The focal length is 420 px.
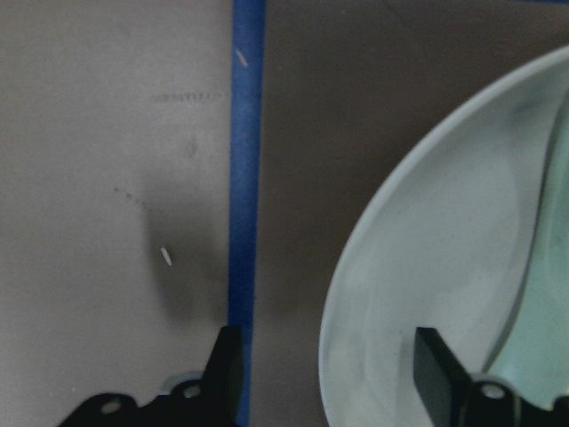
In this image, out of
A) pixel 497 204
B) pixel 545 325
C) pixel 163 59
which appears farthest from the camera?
pixel 545 325

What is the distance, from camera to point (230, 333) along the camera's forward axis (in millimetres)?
143

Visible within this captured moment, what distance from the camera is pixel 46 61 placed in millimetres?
127

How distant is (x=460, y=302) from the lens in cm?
16.9

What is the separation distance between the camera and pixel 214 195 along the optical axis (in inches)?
5.84

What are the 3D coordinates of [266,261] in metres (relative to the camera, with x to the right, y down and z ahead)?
(-0.010, 0.019, 0.160)

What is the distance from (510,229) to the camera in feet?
0.524

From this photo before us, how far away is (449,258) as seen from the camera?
0.161 m

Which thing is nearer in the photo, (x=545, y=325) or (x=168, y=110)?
(x=168, y=110)

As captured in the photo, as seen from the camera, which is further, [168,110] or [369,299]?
[369,299]

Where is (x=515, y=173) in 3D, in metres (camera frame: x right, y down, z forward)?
(0.081, -0.014, 0.151)

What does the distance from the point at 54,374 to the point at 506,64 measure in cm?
20.8

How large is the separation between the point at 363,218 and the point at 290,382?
0.274ft

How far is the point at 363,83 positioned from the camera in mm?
139

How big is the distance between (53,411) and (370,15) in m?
0.199

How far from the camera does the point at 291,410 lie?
0.620 ft

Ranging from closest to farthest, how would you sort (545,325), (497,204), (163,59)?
(163,59)
(497,204)
(545,325)

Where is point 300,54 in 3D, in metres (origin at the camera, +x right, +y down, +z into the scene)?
(0.003, -0.051, 0.134)

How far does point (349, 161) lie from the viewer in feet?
0.489

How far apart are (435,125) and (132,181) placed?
108mm

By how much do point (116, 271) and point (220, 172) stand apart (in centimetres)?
5.5
